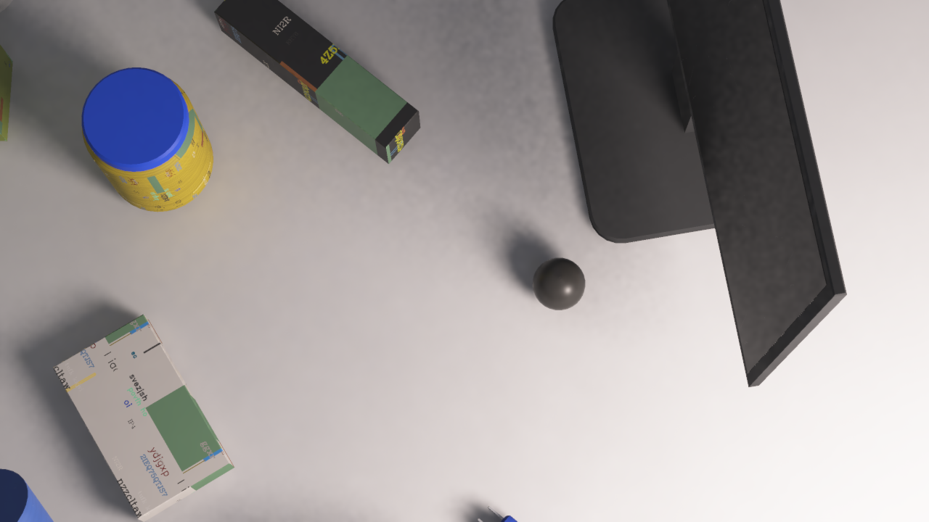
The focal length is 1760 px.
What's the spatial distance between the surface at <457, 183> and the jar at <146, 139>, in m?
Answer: 0.27
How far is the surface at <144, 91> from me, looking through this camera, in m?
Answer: 1.35
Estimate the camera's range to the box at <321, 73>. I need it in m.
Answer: 1.44
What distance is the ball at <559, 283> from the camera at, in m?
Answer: 1.40
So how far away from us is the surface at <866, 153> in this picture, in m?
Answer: 1.47
